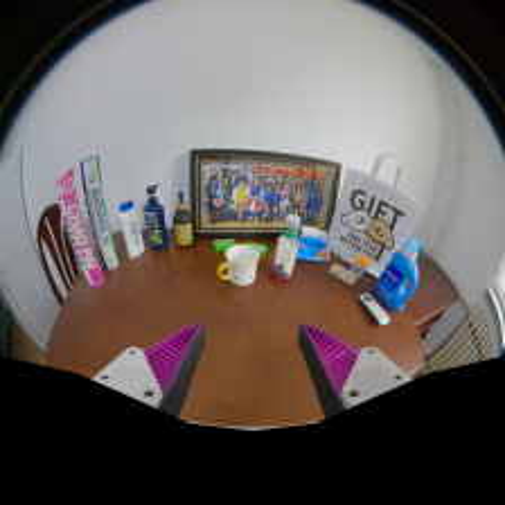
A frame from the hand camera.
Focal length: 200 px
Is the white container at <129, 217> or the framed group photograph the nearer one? the white container
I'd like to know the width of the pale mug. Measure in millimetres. 89 millimetres
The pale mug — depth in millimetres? 549 millimetres
